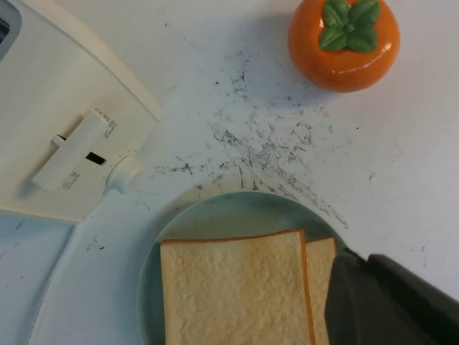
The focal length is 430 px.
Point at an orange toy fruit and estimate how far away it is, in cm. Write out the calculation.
Pixel: (344, 35)
Endpoints: (288, 46), (399, 46)
Span in the image = 399 − 288 = 111 px
Actual span ≈ 8.3 cm
Depth = focal length × actual span ÷ span in the image = 430 × 8.3 ÷ 111 = 32.2 cm
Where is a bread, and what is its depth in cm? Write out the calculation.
Pixel: (235, 289)
Endpoints: (163, 295), (307, 287)
Span in the image = √((307 − 163)² + (295 − 287)²) = 144 px
Actual span ≈ 10.8 cm
Depth = focal length × actual span ÷ span in the image = 430 × 10.8 ÷ 144 = 32.2 cm
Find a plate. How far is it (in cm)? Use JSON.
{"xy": [241, 213], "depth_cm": 37.1}
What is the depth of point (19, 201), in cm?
25.0
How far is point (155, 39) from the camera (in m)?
0.43
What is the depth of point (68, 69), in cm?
22.0
